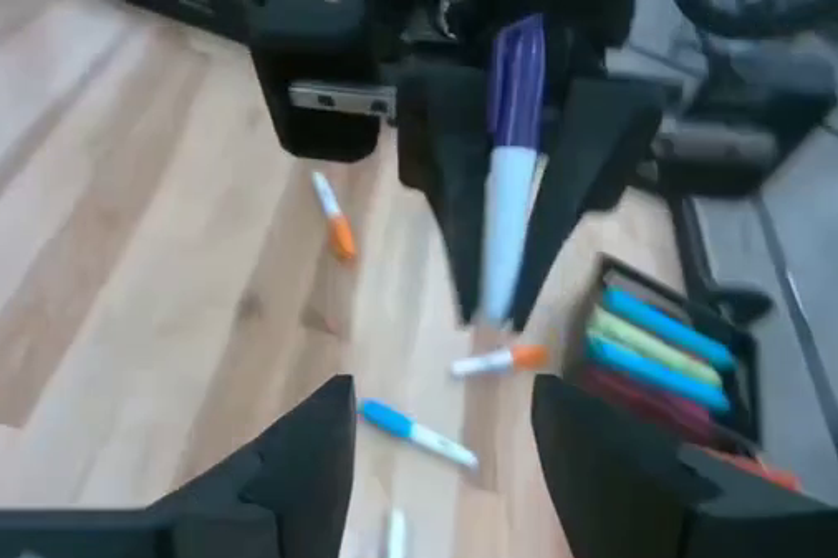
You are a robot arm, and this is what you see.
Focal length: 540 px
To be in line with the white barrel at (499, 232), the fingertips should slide 2cm to the right.
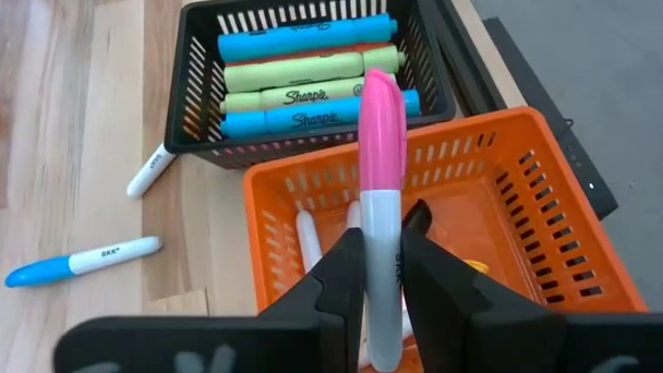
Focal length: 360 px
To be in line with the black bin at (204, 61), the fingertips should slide 10cm to the left.
